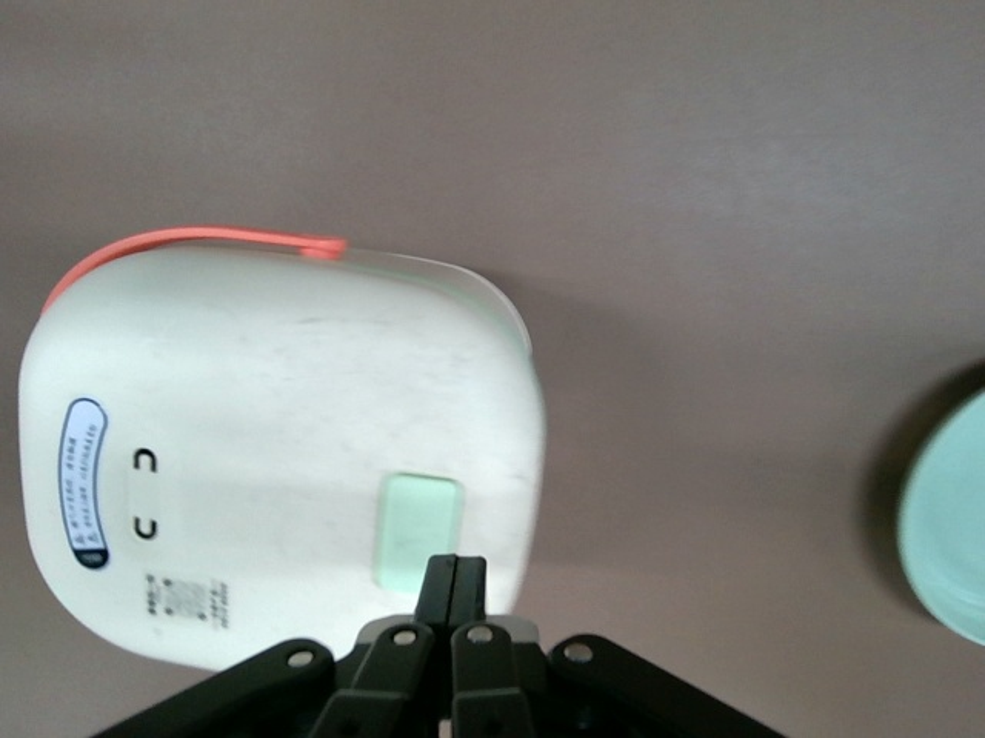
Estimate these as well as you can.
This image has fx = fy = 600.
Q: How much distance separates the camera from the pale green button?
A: about 197 mm
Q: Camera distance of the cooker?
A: about 189 mm
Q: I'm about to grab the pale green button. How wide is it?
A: about 28 mm
